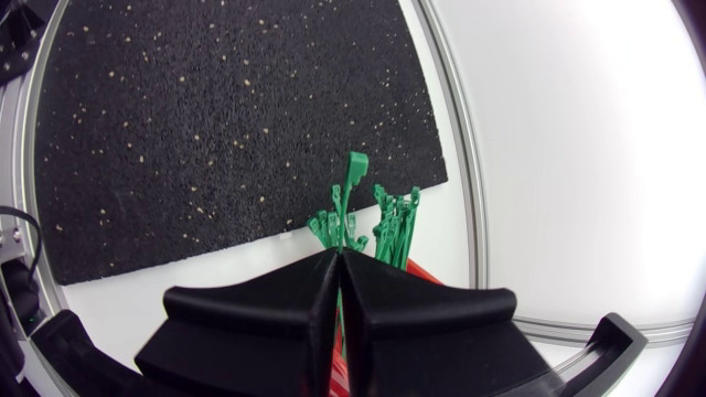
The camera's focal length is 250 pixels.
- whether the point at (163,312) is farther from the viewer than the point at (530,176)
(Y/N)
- N
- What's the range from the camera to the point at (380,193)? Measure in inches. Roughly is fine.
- approx. 10in
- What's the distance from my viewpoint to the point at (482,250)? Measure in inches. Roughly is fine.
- approx. 19in
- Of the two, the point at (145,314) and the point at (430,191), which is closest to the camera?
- the point at (145,314)
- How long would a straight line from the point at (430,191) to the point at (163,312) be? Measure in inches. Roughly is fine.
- approx. 17in
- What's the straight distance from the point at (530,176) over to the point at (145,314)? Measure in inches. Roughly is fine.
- approx. 25in
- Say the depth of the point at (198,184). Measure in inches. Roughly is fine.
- approx. 8in
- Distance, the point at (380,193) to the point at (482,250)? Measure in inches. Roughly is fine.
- approx. 14in
